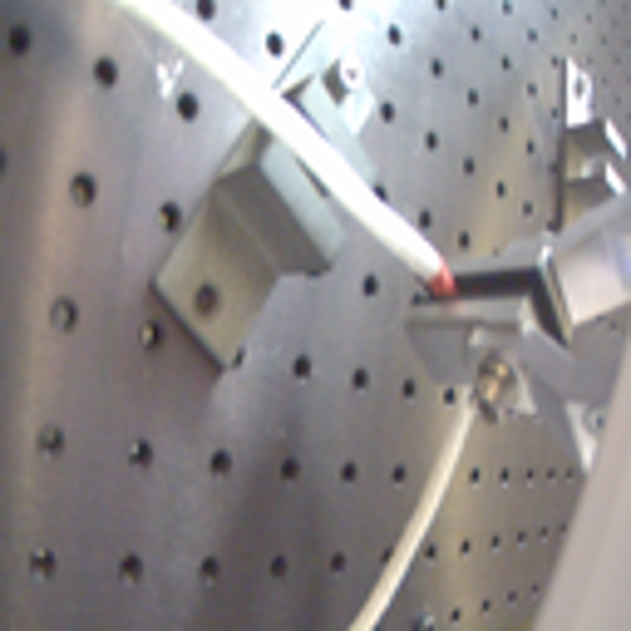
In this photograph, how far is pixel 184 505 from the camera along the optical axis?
14.2 centimetres

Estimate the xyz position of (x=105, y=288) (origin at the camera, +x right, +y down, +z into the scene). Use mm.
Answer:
(-56, -6, 127)

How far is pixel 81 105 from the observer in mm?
121

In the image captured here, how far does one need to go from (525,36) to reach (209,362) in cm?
21.2

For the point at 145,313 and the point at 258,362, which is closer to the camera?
the point at 145,313

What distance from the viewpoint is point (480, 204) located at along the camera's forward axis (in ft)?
0.725

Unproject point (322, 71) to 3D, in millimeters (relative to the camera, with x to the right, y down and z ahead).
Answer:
(1, -62, 165)

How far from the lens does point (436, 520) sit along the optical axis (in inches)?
8.20

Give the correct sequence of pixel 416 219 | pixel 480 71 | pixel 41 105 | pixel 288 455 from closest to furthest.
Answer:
pixel 41 105 → pixel 288 455 → pixel 416 219 → pixel 480 71

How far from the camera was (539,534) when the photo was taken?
266 mm

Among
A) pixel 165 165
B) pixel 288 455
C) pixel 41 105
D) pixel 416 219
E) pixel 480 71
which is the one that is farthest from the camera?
pixel 480 71

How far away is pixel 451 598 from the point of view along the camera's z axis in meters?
0.217

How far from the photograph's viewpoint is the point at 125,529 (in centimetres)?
13.1

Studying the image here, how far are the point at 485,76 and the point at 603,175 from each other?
0.269ft

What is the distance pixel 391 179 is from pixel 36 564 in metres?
0.152

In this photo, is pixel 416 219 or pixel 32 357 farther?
pixel 416 219

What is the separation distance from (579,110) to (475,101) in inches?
4.21

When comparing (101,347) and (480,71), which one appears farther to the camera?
(480,71)

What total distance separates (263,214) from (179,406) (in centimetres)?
4.6

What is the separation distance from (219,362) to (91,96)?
66mm

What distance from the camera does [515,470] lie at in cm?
24.4

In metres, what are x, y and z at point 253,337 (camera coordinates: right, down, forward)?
(-0.020, 0.004, 0.154)

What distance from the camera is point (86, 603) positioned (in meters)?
0.124
